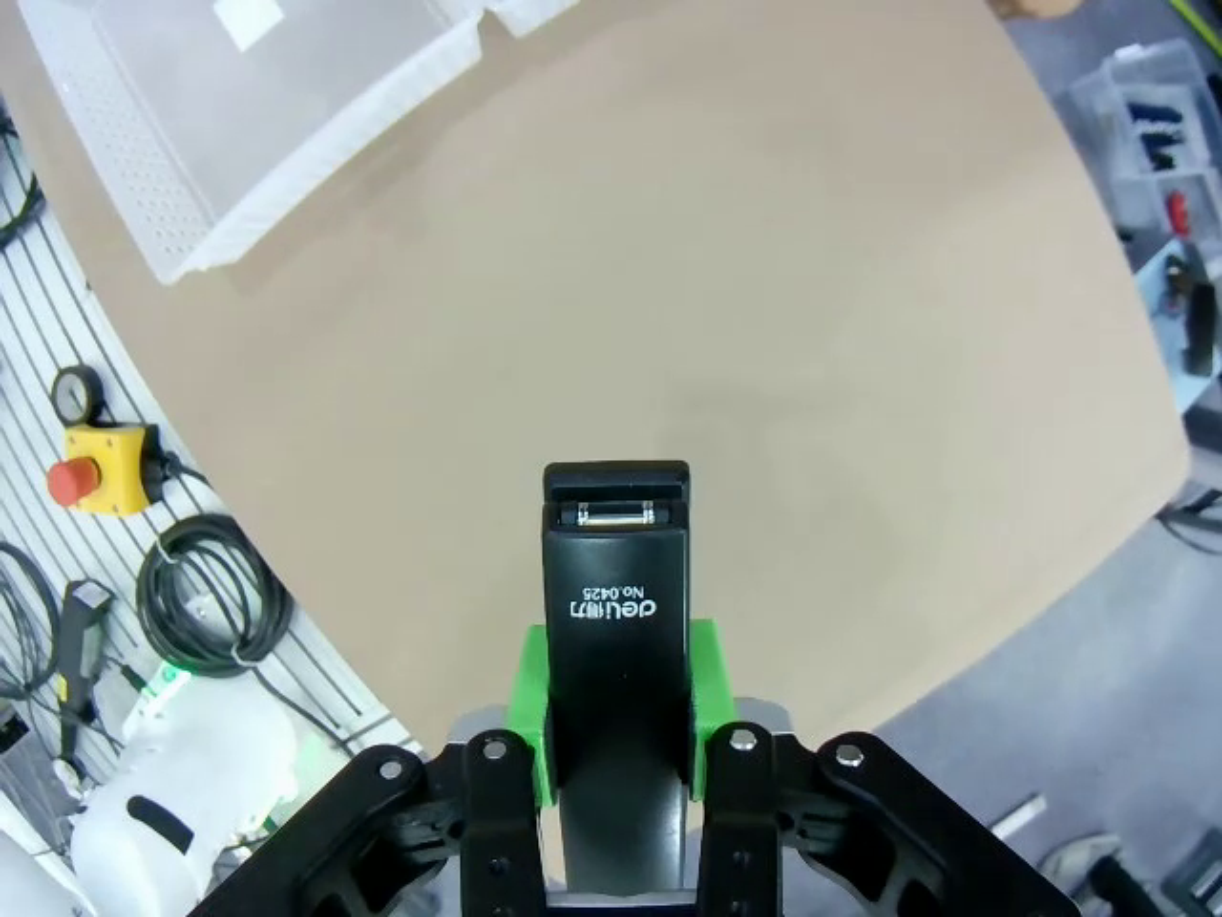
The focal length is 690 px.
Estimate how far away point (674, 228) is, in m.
0.36
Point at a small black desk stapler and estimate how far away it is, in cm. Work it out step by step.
Pixel: (615, 633)
Endpoints: (549, 678), (692, 675)
Apparent span = √((692 - 549)² + (678 - 675)²) = 143 px
Physical span ≈ 2.6 cm
Depth = focal length · physical span / apparent span = 690 · 2.6 / 143 = 12.5 cm
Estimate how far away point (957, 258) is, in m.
0.37
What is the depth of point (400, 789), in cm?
9.4
